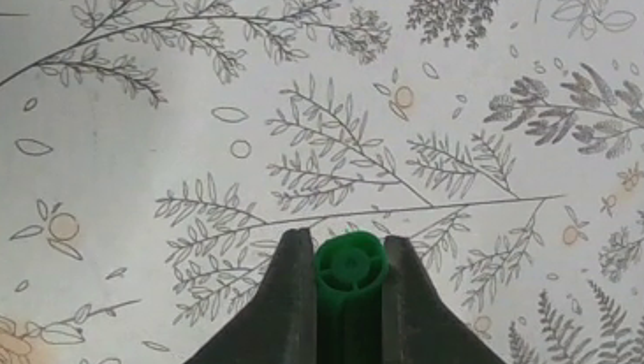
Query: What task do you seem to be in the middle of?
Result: Carrying a gripped object over a patterned surface
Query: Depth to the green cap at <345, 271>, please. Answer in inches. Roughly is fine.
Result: 5 inches
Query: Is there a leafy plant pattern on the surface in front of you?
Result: Yes, there is.
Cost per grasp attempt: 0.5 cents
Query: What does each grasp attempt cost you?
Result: Each grasp attempt costs 0.5 cents.
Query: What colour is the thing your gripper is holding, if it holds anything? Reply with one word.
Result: Green
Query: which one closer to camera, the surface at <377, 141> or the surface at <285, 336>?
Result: The surface at <285, 336>
